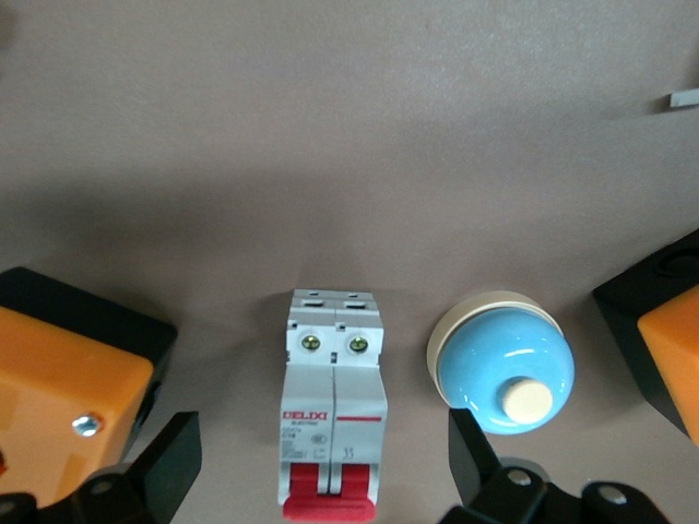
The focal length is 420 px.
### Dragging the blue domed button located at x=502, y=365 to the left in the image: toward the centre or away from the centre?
toward the centre

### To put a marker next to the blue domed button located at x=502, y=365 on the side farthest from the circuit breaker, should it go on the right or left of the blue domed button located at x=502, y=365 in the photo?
right

